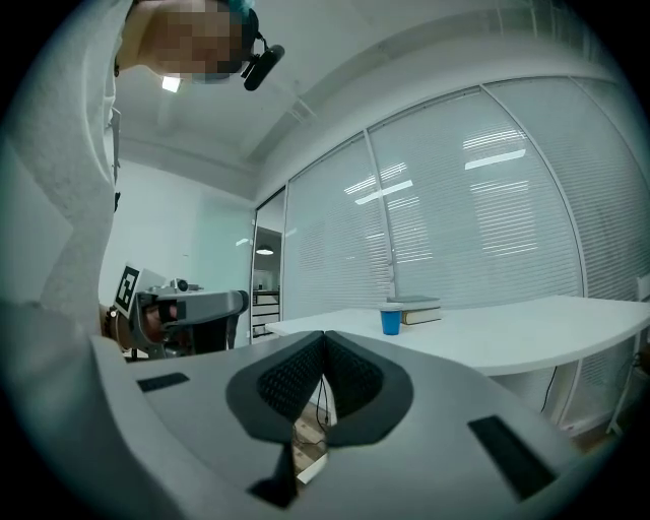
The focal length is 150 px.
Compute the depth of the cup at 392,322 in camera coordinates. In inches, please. 15.9 in
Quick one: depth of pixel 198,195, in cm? 171.4 cm
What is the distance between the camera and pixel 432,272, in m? 0.717 m
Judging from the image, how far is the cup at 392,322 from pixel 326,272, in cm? 82.0 cm
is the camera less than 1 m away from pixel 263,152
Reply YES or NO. NO
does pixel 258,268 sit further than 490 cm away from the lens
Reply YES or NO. NO
